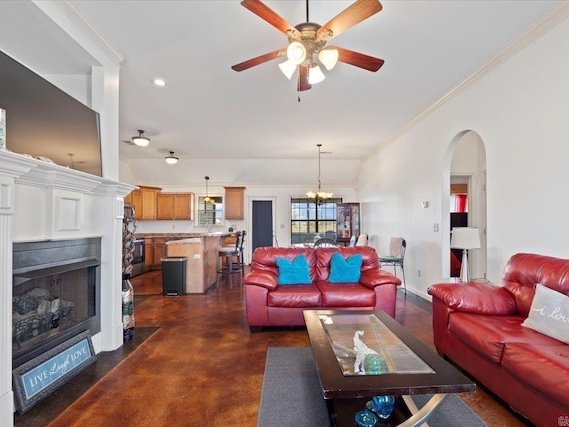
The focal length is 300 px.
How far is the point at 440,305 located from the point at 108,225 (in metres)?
3.16

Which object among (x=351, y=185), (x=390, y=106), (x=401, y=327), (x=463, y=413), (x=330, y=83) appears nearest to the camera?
(x=463, y=413)

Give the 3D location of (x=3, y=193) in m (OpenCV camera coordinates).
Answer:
(-1.60, -0.11, 1.77)

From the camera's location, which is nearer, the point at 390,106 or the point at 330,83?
the point at 330,83

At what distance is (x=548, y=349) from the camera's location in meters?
1.69

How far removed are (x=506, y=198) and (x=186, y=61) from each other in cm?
362

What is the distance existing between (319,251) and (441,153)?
2207 mm

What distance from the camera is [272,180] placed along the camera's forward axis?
901 cm

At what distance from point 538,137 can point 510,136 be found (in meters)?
0.34

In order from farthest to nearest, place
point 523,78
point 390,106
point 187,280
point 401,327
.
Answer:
point 187,280
point 390,106
point 523,78
point 401,327

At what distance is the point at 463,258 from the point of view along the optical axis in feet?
11.3

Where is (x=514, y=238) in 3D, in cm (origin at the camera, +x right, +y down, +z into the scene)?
(229, 25, 294)

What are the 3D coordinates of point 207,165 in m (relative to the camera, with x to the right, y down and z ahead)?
(-2.11, -1.32, 8.36)

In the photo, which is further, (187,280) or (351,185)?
(351,185)

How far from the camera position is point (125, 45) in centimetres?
292

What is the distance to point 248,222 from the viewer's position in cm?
909

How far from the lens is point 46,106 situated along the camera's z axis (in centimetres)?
238

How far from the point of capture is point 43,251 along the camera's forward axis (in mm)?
2286

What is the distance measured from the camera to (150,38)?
2799 millimetres

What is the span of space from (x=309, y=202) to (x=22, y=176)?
7721 millimetres

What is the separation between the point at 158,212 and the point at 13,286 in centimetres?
686

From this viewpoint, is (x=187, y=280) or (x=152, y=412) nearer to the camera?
(x=152, y=412)

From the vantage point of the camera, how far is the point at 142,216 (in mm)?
8488
